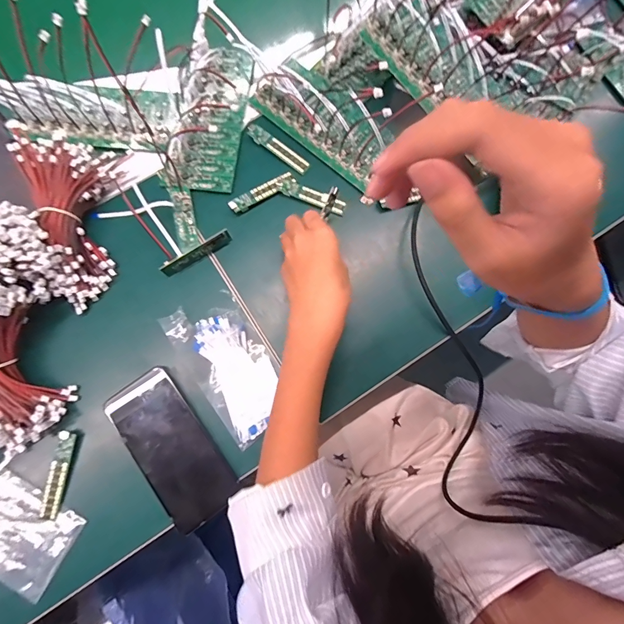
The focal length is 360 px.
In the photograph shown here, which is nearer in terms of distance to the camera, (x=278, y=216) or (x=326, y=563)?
(x=326, y=563)

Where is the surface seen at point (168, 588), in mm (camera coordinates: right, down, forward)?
(-219, 424, 548)

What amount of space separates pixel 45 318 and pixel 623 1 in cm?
81.0

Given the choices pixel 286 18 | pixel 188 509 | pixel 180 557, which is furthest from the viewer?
pixel 286 18

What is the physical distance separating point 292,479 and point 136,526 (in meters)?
0.192

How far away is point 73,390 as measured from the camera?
1.217 ft

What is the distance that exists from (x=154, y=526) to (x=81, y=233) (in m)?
0.319

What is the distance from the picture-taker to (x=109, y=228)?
0.410 m

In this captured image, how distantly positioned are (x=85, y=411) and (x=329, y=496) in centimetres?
27.0

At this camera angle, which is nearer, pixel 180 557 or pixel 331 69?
pixel 331 69

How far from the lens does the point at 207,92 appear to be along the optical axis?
1.453 ft

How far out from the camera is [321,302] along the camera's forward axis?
312 mm

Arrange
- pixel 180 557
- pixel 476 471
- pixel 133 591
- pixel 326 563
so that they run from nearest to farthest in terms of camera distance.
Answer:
pixel 326 563 < pixel 476 471 < pixel 133 591 < pixel 180 557

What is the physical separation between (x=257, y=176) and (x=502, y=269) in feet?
1.095

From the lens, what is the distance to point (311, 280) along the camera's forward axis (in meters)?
0.319

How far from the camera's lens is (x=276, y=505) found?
0.943ft

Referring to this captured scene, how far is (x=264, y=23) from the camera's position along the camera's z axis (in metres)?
0.765

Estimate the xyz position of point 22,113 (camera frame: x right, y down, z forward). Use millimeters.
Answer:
(-336, -230, 414)

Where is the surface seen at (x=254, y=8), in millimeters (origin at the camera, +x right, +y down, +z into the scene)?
(-122, -639, 753)

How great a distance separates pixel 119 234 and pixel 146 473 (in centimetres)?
26.1

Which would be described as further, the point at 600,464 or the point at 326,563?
the point at 326,563

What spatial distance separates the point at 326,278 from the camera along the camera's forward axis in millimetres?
316

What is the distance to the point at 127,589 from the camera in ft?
1.600
